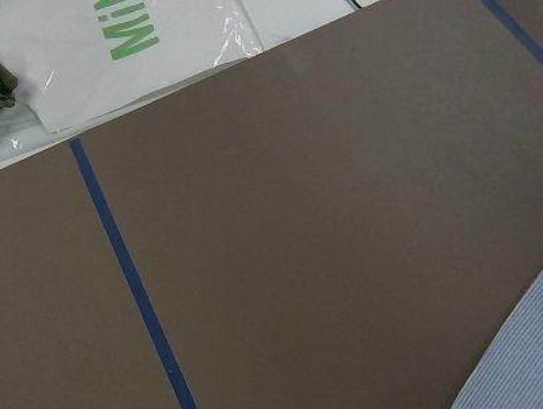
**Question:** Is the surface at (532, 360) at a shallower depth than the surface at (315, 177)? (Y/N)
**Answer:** Y.

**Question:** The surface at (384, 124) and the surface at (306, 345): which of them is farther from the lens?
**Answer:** The surface at (384, 124).

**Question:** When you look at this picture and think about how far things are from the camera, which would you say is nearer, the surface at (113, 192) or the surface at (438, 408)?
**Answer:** The surface at (438, 408).

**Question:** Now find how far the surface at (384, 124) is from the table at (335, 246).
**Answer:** About 0.122 m.

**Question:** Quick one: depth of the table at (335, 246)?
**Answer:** About 0.501 m.

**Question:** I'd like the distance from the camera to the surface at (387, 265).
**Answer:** About 0.491 m.

